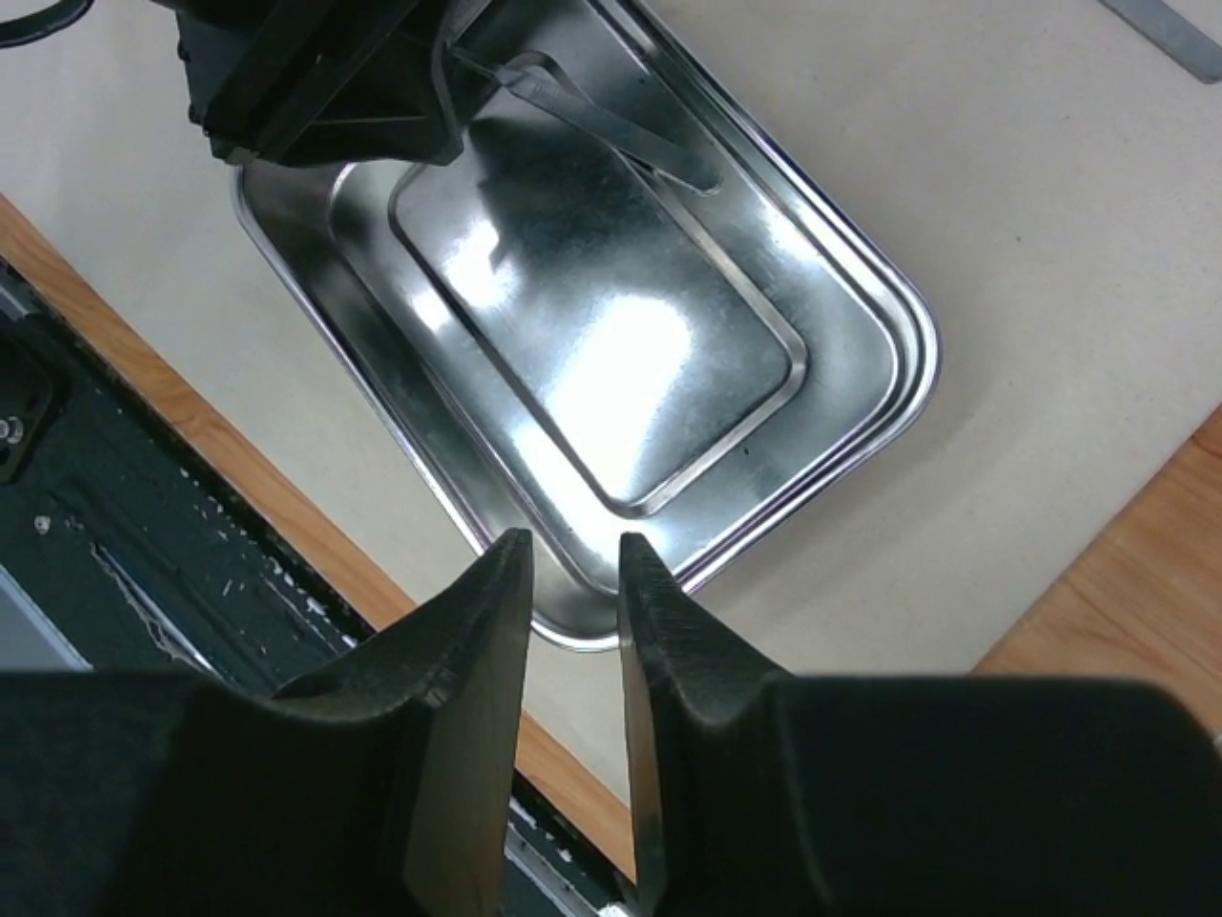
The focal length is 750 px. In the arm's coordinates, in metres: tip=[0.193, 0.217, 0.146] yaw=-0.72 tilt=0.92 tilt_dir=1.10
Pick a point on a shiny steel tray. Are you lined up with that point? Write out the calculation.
Shiny steel tray: pixel (604, 348)
Where the gripper would land, going straight down: (698, 510)
Offset right in the image ≈ -0.036 m
Offset up in the image ≈ 0.061 m
Image right, in the arm's axes = (cos(yaw), sin(yaw)) = (cos(-0.72), sin(-0.72)) = (0.752, -0.659)
Image up, in the arm's axes = (-sin(yaw), cos(yaw)) = (0.659, 0.752)
Move = offset right × image right + offset up × image up = -0.036 × (0.752, -0.659) + 0.061 × (0.659, 0.752) = (0.013, 0.070) m
New position = tip + move = (0.193, 0.217) + (0.013, 0.070) = (0.206, 0.287) m
Length of the move = √(0.013² + 0.070²) = 0.071 m
Lined up (within 0.02 m)? 0.071 ≥ 0.02, so no
